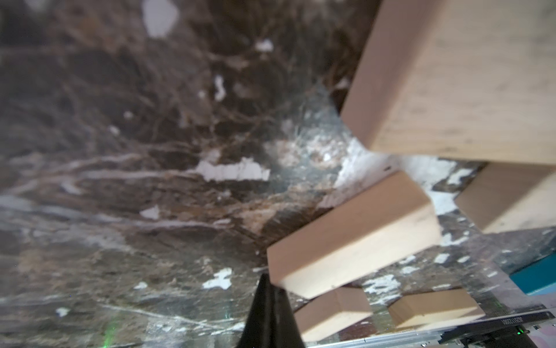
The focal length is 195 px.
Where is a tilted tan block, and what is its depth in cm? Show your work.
Location: (352, 235)
Edges: (268, 272), (432, 201)
Apparent span = √((432 − 268)² + (272 − 201)²) = 179 px
Real span ≈ 6.0 cm
Distance from the camera = focal length × real span / apparent span = 195 × 6.0 / 179 = 6.5 cm
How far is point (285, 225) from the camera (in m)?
0.08
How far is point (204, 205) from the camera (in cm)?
6.4
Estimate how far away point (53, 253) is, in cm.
6.9
